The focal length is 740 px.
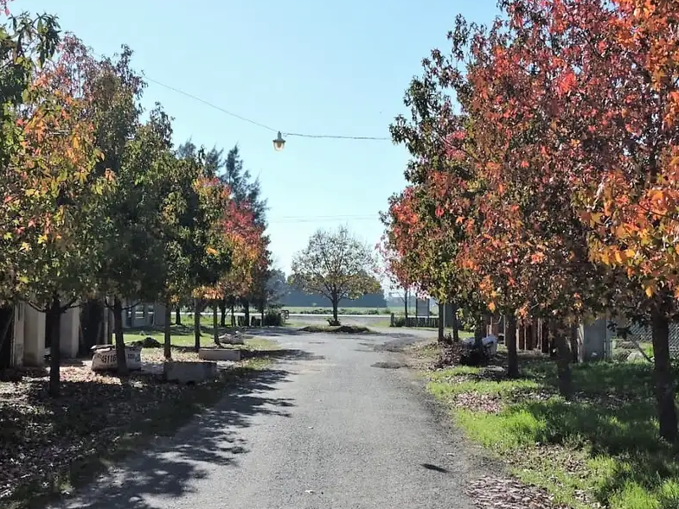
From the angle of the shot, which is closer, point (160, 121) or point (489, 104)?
point (489, 104)

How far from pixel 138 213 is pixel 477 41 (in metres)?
7.37

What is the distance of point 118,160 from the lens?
1483cm

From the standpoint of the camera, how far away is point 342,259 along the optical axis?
57079 mm

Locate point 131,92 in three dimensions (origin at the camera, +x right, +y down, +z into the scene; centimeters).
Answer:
(-455, -357, 1622)

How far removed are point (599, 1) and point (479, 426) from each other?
5.90 meters

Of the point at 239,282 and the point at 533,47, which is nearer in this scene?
the point at 533,47

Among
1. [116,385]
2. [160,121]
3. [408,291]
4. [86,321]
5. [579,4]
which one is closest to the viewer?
[579,4]

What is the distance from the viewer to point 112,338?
92.4 ft

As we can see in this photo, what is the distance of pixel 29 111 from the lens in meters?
11.2

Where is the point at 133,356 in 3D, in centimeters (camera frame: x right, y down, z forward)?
(-496, 246, 1792)

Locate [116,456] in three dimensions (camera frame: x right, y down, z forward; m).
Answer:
(-2.58, 2.34, 8.63)

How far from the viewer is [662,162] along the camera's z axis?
5632 mm

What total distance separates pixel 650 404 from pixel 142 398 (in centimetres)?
865

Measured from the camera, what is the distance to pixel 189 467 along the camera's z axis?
8.02m

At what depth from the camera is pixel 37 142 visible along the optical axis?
27.3 feet

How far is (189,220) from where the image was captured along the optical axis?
1873 centimetres

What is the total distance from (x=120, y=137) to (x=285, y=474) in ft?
30.9

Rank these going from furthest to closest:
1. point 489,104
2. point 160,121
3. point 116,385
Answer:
point 160,121, point 116,385, point 489,104

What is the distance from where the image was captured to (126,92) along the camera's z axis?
15460 mm

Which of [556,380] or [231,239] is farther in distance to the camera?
[231,239]

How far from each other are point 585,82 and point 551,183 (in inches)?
44.8

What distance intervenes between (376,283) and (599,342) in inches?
1489
